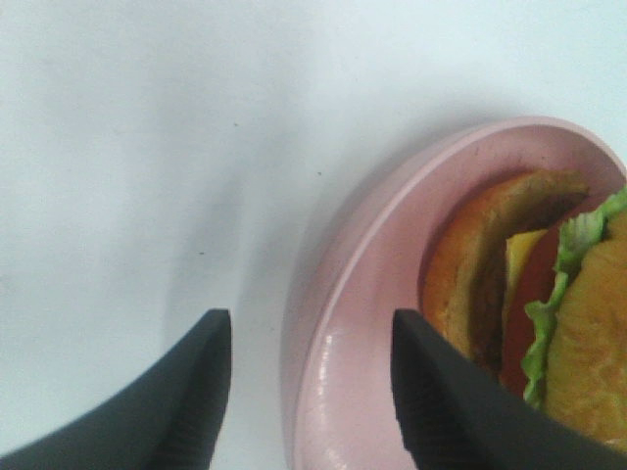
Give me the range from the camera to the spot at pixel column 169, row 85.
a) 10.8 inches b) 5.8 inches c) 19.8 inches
b)
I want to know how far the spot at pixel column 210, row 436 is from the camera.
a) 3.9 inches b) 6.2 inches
a)
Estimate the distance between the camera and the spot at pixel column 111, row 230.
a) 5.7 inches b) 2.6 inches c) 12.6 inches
a)
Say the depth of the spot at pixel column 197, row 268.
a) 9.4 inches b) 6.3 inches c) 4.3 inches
b)
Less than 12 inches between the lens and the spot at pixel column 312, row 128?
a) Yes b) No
a)
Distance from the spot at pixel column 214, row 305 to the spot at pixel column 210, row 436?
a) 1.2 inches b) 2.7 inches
b)
